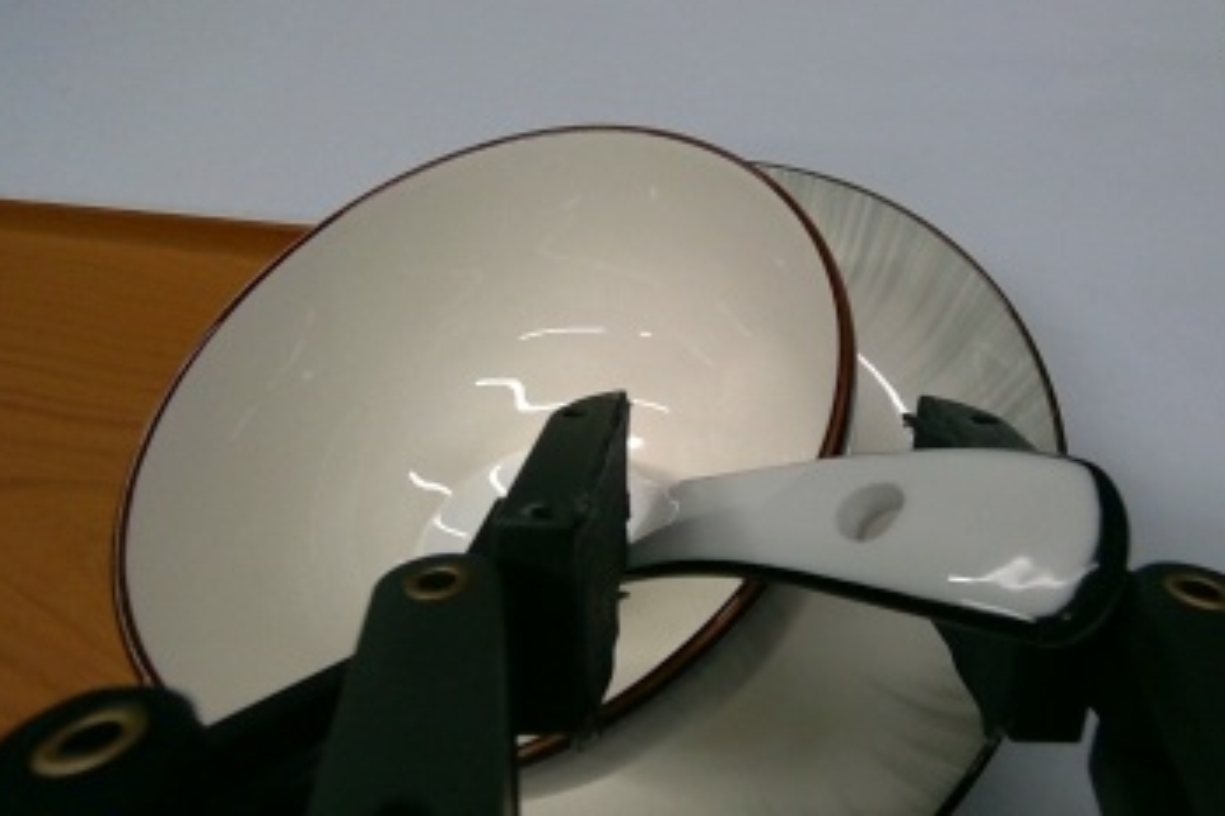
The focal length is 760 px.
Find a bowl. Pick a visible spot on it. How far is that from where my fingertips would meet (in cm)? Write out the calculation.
Where the fingertips would meet: pixel (755, 440), depth ≈ 11.2 cm
Bowl: pixel (586, 260), depth ≈ 15.6 cm
Forward = object depth - fingertip depth = 15.6 - 11.2 = 4.4 cm
Right of the fingertips ≈ -3.1 cm
Down from the fingertips ≈ -3.4 cm
Total distance = √(forward² + right² + down²) = √(4.4² + (-3.1)² + (-3.4)²) = 6.4 cm
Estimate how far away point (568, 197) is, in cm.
15.0
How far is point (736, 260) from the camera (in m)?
0.138
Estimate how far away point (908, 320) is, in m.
0.170
